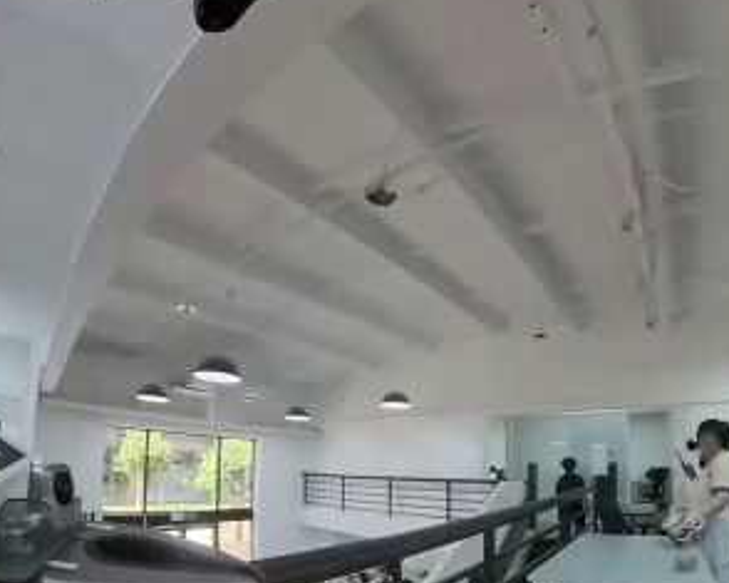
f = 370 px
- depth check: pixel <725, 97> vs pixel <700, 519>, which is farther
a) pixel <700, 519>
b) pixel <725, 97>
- b
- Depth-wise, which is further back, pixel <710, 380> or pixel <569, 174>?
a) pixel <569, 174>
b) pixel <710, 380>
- b
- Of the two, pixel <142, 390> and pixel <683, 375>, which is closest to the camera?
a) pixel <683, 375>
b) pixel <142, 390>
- a
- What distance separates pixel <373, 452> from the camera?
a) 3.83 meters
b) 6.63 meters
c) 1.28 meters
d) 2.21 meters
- b
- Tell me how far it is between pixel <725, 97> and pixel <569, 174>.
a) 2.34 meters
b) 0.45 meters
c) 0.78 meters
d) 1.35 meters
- d
